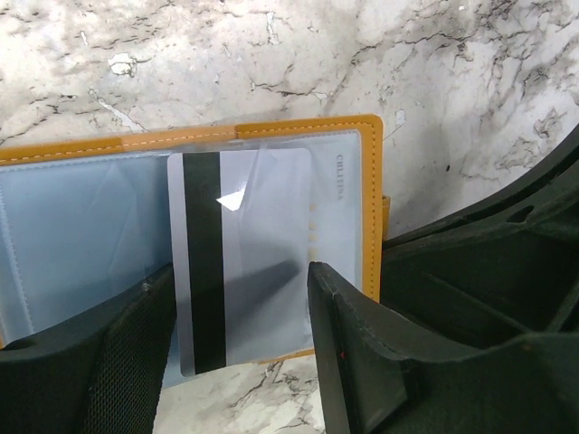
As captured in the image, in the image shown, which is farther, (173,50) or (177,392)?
(177,392)

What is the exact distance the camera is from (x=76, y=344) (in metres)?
0.069

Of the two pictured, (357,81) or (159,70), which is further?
(357,81)

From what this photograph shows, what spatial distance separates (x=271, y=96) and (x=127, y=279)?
8.9 cm

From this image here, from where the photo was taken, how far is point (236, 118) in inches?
5.98

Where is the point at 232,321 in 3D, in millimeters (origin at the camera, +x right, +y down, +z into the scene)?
(-22, 40, 147)

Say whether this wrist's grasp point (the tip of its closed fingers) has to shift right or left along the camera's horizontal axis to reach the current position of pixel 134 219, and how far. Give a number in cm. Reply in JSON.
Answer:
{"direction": "left", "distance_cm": 3.5}

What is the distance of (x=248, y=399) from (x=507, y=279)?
0.125 m

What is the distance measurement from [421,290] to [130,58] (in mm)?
144

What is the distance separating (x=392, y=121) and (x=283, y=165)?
0.256ft

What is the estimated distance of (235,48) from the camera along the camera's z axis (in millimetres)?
146

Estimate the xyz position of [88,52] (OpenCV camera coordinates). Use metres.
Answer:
(-0.064, -0.052, 0.121)

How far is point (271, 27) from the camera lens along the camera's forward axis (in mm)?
151

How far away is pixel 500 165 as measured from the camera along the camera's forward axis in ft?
0.816

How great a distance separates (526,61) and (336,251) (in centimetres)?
17.6

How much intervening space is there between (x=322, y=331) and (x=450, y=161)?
0.145m

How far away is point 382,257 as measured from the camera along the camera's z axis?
17.6cm

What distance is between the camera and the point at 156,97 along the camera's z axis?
13.5cm

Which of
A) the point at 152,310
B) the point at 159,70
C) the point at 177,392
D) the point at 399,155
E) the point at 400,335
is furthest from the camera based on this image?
the point at 399,155

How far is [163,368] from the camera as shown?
0.119m

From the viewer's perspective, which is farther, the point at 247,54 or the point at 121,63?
the point at 247,54

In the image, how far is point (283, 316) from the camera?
157 millimetres

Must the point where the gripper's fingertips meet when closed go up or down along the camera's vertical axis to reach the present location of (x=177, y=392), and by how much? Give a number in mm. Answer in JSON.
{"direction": "down", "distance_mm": 56}

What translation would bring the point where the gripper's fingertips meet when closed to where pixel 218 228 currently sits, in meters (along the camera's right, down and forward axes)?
(-0.007, -0.016, -0.011)

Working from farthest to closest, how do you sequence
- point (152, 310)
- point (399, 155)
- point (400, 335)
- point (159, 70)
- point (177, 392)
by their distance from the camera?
1. point (399, 155)
2. point (177, 392)
3. point (159, 70)
4. point (152, 310)
5. point (400, 335)

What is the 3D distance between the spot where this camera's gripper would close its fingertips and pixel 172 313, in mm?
31

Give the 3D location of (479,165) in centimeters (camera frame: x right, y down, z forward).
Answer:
(11.2, -3.1, 23.8)
